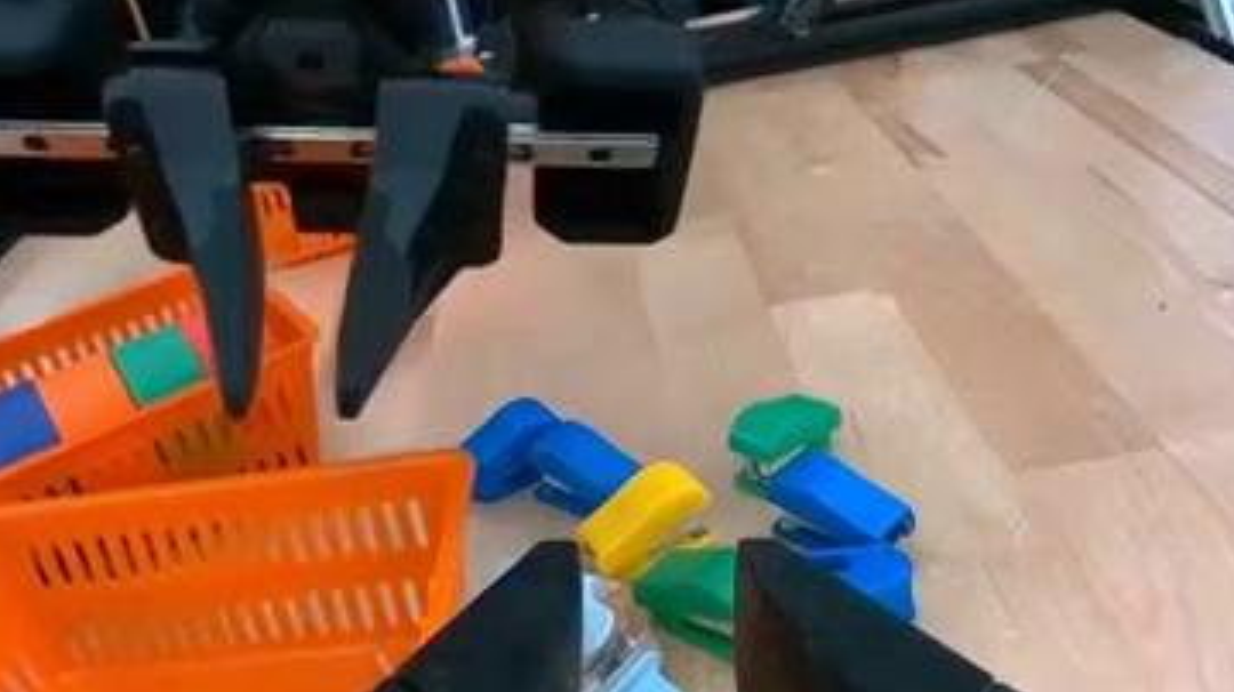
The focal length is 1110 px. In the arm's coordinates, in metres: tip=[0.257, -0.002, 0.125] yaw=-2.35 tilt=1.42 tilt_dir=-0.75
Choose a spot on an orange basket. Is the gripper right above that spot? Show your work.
Orange basket: at (200, 590)
Where the gripper would land: below the picture
Offset right in the picture: about -0.133 m
Offset up in the picture: about 0.166 m
Picture right, in the arm's axes = (cos(yaw), sin(yaw)) = (cos(-2.35), sin(-2.35)) = (-0.703, -0.711)
Picture up, in the arm's axes = (-sin(yaw), cos(yaw)) = (0.711, -0.703)
Move = offset right * picture right + offset up * picture up = -0.133 * (-0.703, -0.711) + 0.166 * (0.711, -0.703) = (0.212, -0.022) m
Target = tip + move = (0.257, -0.002) + (0.212, -0.022) = (0.469, -0.024) m
Length of the move = sqrt(0.212^2 + (-0.022)^2) = 0.213 m
Lined up (within 0.02 m)? 0.213 >= 0.02, so no
